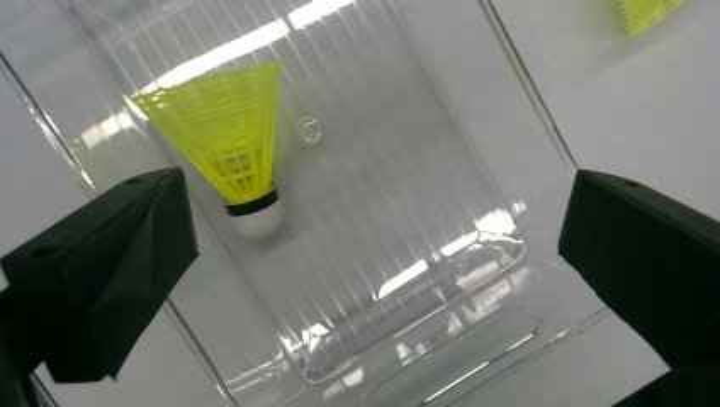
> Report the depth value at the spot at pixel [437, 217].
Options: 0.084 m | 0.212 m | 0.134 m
0.212 m
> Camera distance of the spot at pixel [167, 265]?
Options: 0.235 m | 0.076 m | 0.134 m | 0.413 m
0.076 m
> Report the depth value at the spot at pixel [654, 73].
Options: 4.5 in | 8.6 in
8.6 in
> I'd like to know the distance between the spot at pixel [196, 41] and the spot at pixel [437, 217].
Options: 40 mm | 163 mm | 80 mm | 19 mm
163 mm
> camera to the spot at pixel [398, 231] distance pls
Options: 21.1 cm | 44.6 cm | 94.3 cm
21.1 cm
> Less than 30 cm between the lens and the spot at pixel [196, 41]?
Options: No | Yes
Yes
